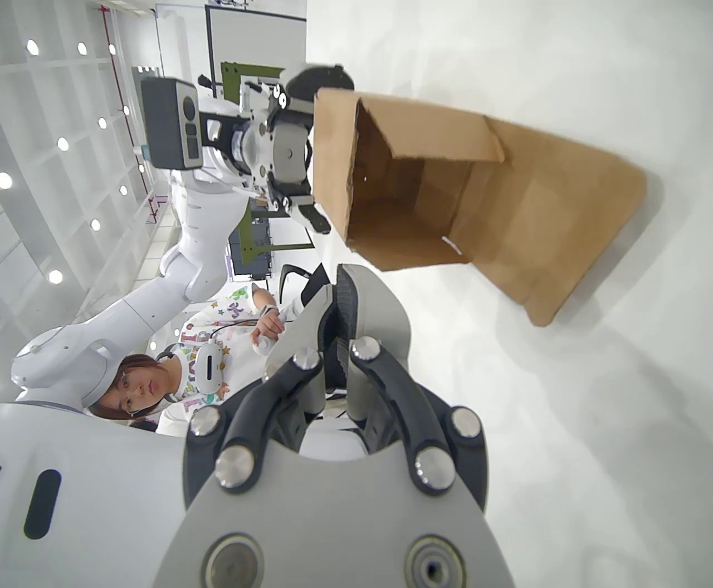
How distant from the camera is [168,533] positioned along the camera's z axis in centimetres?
29.2

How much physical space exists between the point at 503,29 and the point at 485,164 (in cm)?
7.0

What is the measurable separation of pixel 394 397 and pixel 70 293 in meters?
5.989

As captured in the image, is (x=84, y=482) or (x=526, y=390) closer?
(x=526, y=390)

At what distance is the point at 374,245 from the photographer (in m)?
0.183

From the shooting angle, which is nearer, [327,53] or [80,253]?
[327,53]

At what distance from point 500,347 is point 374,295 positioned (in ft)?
0.376

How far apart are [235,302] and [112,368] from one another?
0.487 metres

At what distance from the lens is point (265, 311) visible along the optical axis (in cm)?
86.1

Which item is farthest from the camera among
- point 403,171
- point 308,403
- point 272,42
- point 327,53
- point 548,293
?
point 272,42

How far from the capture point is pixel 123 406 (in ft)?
2.249

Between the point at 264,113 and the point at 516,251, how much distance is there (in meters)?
0.247

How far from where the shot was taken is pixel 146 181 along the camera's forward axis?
5701 millimetres

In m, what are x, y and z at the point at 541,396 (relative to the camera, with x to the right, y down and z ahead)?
(0.106, 0.066, 0.140)

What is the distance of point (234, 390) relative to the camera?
0.821 metres

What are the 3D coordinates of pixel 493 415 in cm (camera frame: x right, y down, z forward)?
(9.8, 9.4, 17.6)

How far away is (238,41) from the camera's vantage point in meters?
1.123

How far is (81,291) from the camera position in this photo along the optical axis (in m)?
4.164

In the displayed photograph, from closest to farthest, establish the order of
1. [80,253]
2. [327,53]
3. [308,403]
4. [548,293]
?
[308,403]
[548,293]
[327,53]
[80,253]

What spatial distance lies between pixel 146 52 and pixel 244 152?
6.995m

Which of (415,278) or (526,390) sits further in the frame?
(415,278)

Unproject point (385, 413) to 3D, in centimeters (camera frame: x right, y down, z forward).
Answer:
(0.9, 3.8, 7.4)

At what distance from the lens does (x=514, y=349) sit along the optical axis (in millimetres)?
155
